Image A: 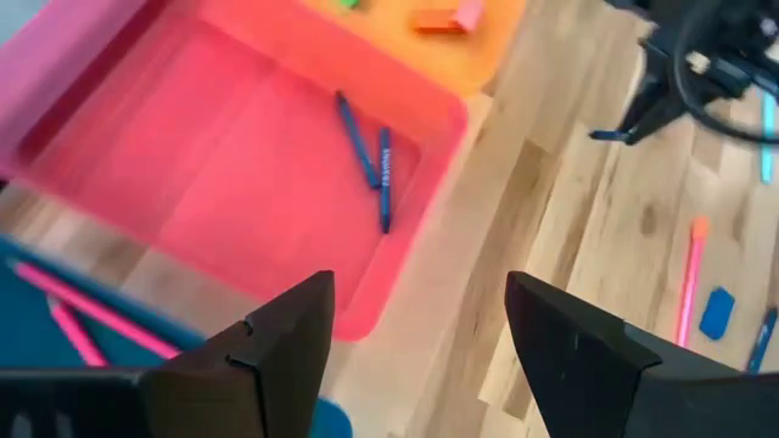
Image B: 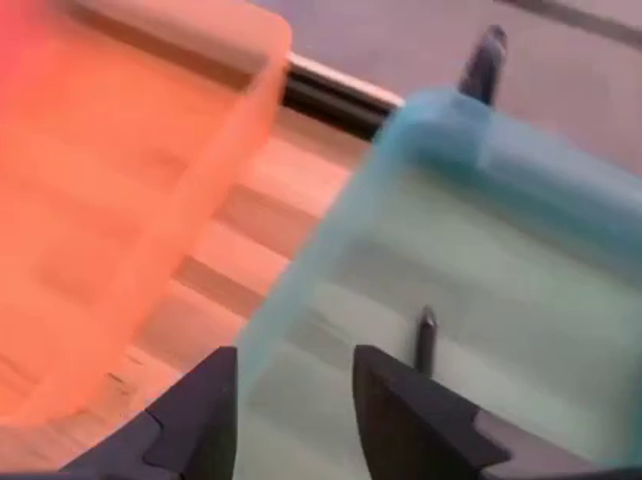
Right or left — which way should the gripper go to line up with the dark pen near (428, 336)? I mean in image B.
Right
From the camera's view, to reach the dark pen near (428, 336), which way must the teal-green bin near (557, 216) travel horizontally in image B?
Left
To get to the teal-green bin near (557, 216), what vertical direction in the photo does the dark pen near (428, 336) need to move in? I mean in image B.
Up
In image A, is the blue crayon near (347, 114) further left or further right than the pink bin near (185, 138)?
Right
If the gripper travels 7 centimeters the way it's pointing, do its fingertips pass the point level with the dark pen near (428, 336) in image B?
No
